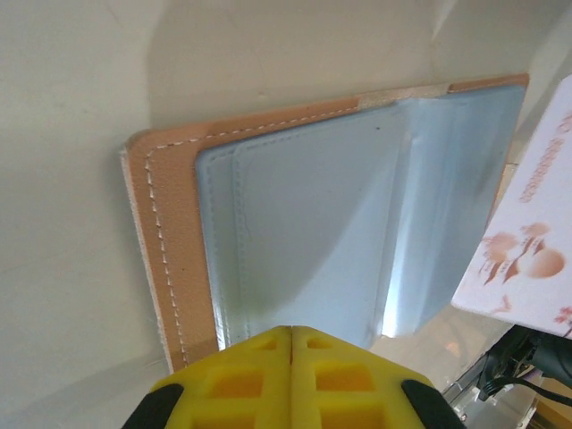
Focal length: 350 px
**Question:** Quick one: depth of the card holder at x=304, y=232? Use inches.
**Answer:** 3.7 inches

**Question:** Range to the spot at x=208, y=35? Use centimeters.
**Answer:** 6.6 centimeters

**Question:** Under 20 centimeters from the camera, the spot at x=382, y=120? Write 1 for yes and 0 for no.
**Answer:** 1

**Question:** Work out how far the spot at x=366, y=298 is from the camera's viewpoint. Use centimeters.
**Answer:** 12.9 centimeters

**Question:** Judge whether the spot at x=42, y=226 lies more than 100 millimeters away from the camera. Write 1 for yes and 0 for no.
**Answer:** 0

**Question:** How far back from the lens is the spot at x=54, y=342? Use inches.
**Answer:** 2.8 inches

